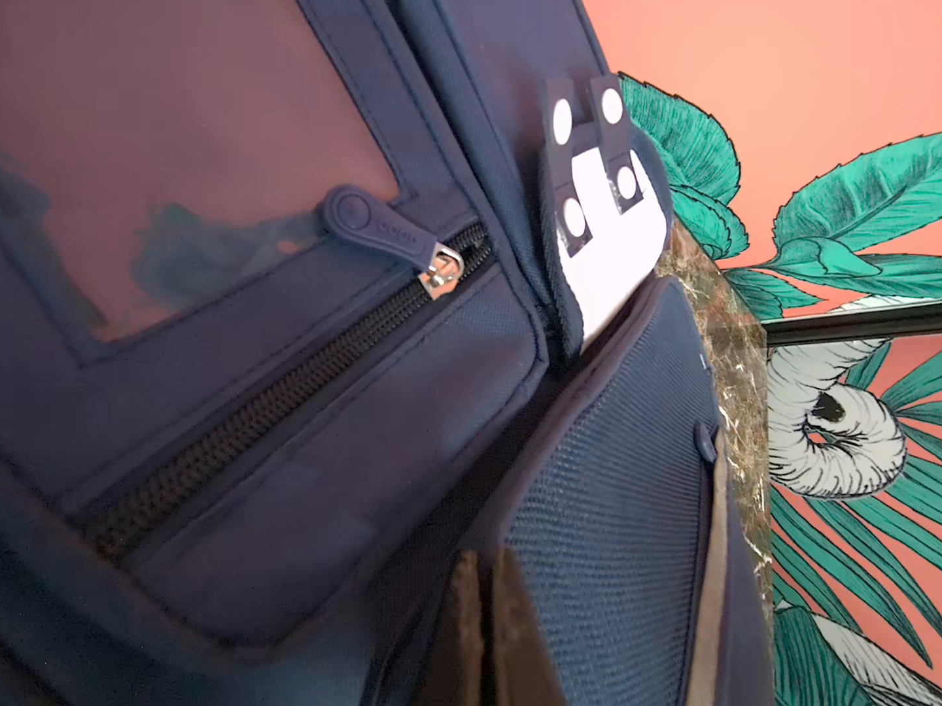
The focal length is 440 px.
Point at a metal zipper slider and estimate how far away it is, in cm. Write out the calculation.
Location: (362, 221)
Edge pixels: (325, 196), (457, 282)
Apparent span = √((457 − 325)² + (282 − 196)²) = 158 px
Physical span ≈ 4.2 cm
Distance = focal length × physical span / apparent span = 440 × 4.2 / 158 = 11.7 cm
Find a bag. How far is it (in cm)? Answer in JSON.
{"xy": [244, 300], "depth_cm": 9.7}
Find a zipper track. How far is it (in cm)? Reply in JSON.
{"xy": [135, 516], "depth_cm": 7.8}
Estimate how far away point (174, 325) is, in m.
0.088
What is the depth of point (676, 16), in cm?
34.8
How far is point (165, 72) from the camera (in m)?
0.095
